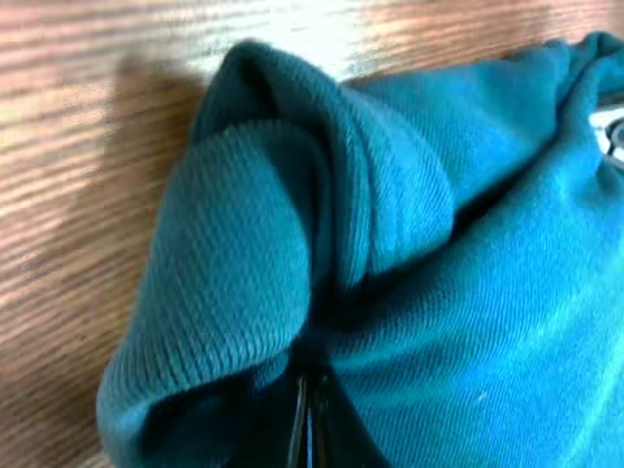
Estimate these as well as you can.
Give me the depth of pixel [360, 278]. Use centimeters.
The distance between the lens and pixel [360, 278] is 8.6cm.
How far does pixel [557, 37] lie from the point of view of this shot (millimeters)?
Pixel [557, 37] is at a depth of 193mm.
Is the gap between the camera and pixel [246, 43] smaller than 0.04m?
No.
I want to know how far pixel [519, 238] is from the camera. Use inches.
Looking through the camera, pixel [519, 238] is about 4.3in away.
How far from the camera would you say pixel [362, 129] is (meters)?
Relative to the camera, pixel [362, 129] sits at a depth of 0.076m.
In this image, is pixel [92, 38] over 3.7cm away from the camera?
Yes.
